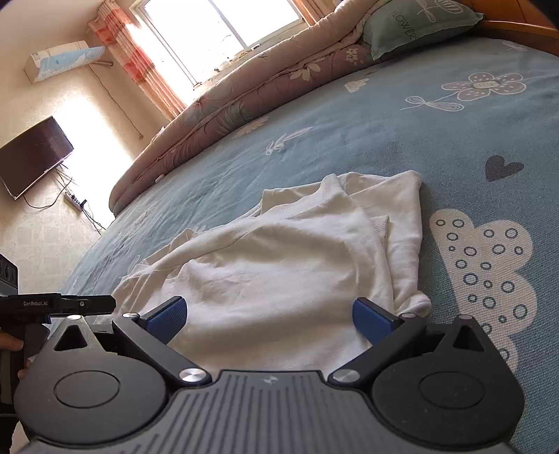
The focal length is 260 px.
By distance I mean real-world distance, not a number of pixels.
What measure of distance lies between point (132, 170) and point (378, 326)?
1510mm

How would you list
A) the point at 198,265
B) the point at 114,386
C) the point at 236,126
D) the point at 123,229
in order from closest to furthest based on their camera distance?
1. the point at 114,386
2. the point at 198,265
3. the point at 123,229
4. the point at 236,126

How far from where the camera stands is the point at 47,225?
1.41 m

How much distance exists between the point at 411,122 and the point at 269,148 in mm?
306

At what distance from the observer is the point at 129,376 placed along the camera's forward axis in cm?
5.1

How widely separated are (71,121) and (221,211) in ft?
7.91

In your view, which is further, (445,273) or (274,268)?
(274,268)

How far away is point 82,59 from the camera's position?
1.62m

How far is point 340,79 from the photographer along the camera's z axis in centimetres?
71.0

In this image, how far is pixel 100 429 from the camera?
0.03 meters

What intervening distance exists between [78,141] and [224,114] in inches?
69.78

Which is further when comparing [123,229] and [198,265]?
[123,229]

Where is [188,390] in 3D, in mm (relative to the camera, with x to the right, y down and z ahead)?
(-19, 34, 50)

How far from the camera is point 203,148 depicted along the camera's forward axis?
1063 millimetres

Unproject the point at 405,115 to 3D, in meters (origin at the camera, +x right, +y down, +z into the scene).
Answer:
(0.195, -0.180, 0.308)

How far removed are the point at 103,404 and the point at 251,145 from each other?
0.66 meters

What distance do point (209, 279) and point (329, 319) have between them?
0.463 ft

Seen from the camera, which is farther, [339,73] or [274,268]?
[339,73]

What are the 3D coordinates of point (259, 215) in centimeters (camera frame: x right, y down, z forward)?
(-1.4, -3.1, 32.1)

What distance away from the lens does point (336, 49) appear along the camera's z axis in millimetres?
728

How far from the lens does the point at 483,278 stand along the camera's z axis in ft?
0.38

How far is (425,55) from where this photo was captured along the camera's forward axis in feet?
1.59

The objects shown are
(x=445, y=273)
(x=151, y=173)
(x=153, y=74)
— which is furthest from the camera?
(x=153, y=74)
